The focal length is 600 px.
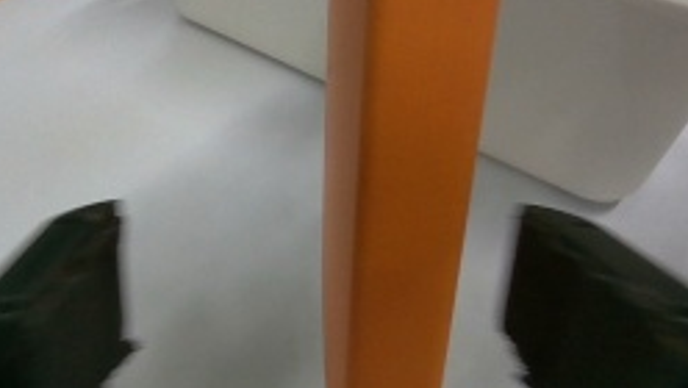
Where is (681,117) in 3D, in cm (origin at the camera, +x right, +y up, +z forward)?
(11.8, 2.7, 23.3)

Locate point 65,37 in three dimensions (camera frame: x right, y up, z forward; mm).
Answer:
(-162, 92, 336)

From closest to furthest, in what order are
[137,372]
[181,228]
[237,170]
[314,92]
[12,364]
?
[12,364] < [137,372] < [181,228] < [237,170] < [314,92]

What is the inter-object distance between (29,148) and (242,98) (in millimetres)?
107

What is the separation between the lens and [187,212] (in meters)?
0.252

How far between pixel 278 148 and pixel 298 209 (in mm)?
40

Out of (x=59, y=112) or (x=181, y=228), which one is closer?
(x=181, y=228)

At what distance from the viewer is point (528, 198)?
0.273 m

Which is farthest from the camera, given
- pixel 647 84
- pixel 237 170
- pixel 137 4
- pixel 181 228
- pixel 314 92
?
pixel 137 4

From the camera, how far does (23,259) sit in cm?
7.5

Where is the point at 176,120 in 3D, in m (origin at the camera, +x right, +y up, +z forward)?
(-0.083, 0.036, 0.292)

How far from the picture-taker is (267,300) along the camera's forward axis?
0.737 feet

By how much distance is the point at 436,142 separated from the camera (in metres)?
0.054

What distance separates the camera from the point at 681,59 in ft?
0.701

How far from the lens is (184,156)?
27.5 centimetres

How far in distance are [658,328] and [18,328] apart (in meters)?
0.072

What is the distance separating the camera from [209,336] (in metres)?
0.211

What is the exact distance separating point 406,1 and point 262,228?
206 mm

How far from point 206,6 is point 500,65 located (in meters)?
0.166

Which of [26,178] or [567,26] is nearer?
[567,26]

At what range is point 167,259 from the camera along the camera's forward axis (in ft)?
0.766

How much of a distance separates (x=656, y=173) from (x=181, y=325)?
0.722 feet

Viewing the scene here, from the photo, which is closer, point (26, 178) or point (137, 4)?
point (26, 178)
